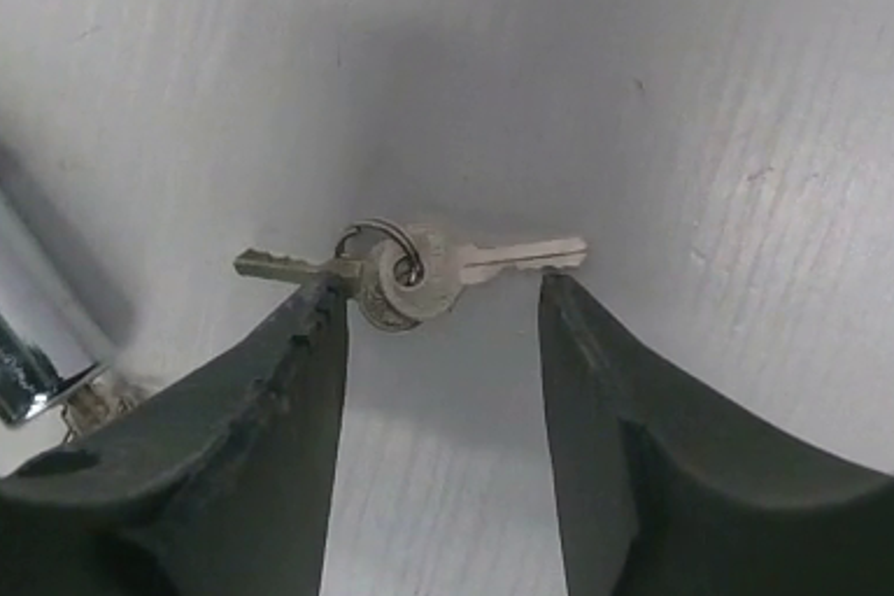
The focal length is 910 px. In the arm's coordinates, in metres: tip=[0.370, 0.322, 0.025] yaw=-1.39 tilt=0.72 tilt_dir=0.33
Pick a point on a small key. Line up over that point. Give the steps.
Small key: at (457, 264)
Going straight down, the gripper lands at: (444, 293)
Gap right in the image ≈ 0.002 m
Gap up in the image ≈ 0.005 m
Image right, in the arm's axes = (cos(yaw), sin(yaw)) = (cos(-1.39), sin(-1.39)) = (0.180, -0.984)
Image up, in the arm's axes = (-sin(yaw), cos(yaw)) = (0.984, 0.180)
Move = gap right * image right + gap up * image up = 0.002 * (0.180, -0.984) + 0.005 * (0.984, 0.180) = (0.005, -0.001) m
Target = tip + move = (0.370, 0.322) + (0.005, -0.001) = (0.375, 0.321) m
Length of the move = sqrt(0.005^2 + (-0.001)^2) = 0.005 m
Lined up already (within 0.02 m)? 0.005 < 0.02, so yes
